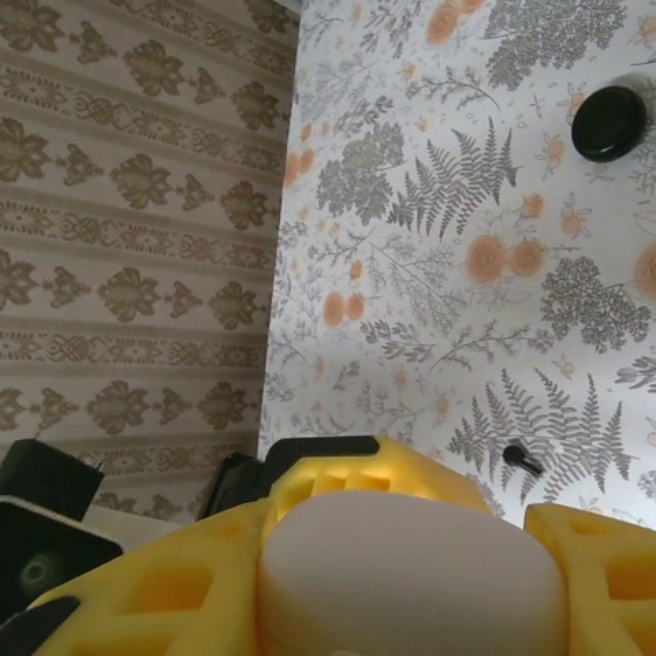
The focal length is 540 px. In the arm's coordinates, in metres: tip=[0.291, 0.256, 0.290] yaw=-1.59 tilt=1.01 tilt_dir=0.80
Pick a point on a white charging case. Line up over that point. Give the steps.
White charging case: at (409, 554)
Spot straight below the gripper: (405, 530)
Offset right in the image ≈ 0.018 m
Offset up in the image ≈ 0.001 m
Image right, in the arm's axes = (cos(yaw), sin(yaw)) = (cos(-1.59), sin(-1.59)) = (-0.019, -1.000)
Image up, in the arm's axes = (-sin(yaw), cos(yaw)) = (1.000, -0.019)
Move = offset right × image right + offset up × image up = 0.018 × (-0.019, -1.000) + 0.001 × (1.000, -0.019) = (0.001, -0.018) m
Goal = tip + move = (0.291, 0.256) + (0.001, -0.018) = (0.292, 0.238) m
Length of the move = √(0.001² + (-0.018)²) = 0.018 m
Already lined up (within 0.02 m)? 0.018 < 0.02, so yes
